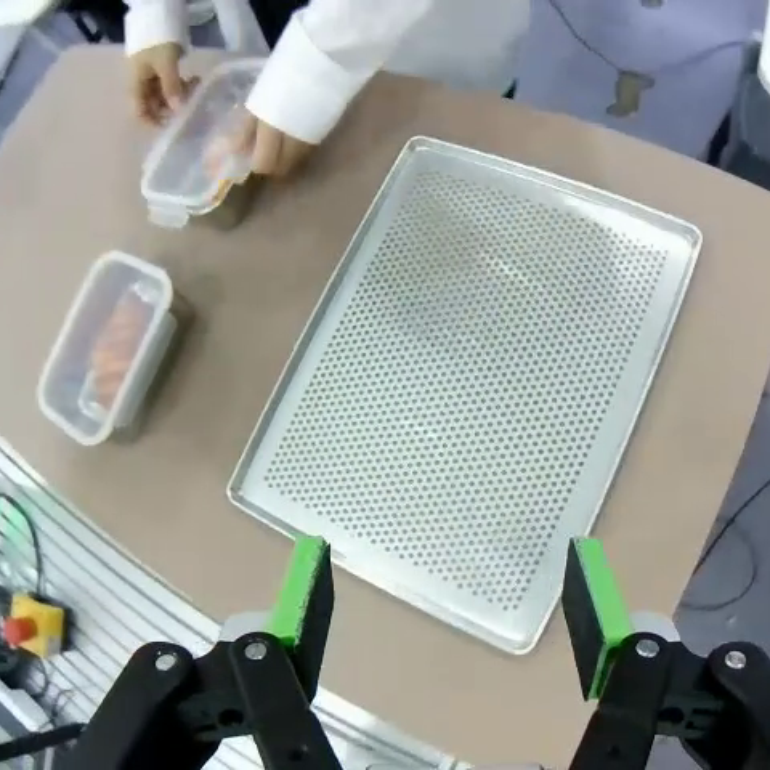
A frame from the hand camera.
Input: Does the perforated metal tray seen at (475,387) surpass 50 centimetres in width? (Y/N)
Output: N
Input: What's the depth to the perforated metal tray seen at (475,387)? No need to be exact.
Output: 50 centimetres
